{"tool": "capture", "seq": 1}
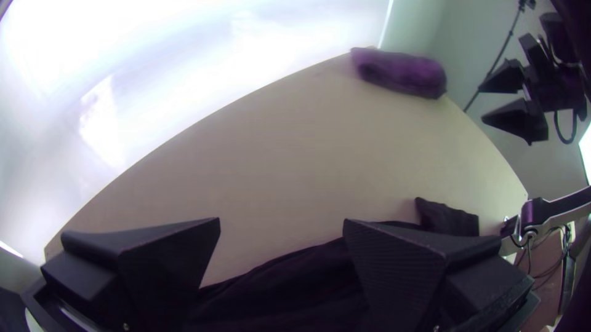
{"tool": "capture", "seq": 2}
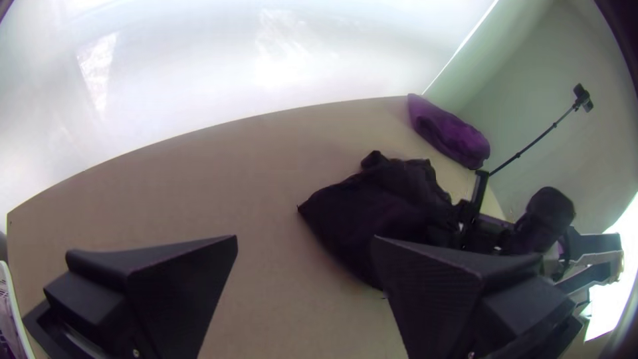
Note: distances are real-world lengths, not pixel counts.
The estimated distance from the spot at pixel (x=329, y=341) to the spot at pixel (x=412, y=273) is 265 mm.
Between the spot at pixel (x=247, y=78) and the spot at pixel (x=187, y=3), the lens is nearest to the spot at pixel (x=187, y=3).
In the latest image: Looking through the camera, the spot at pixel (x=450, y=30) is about 562 mm away.
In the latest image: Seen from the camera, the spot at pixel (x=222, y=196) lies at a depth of 317 mm.
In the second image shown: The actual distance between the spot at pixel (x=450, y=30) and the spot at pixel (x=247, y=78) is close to 745 mm.
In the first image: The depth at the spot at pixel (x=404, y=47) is 999 mm.
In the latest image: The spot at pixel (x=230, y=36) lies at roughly 339 mm from the camera.
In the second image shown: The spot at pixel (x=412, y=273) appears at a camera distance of 72 mm.
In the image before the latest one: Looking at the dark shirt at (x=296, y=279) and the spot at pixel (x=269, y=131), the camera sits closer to the dark shirt at (x=296, y=279).
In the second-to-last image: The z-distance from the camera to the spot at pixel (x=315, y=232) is 308 mm.
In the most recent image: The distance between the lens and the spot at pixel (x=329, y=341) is 261 mm.
